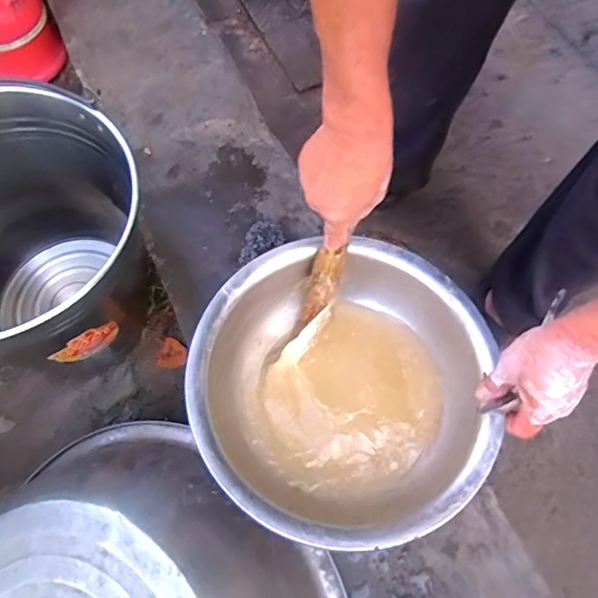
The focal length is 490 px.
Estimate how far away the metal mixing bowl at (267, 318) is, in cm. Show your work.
Edges: (188, 419), (504, 419)
Real size ≈ 35.5 cm
Apparent size = 504 - 188 = 316 px
Depth = focal length × real size / apparent size = 490 × 35.5 / 316 = 55.0 cm
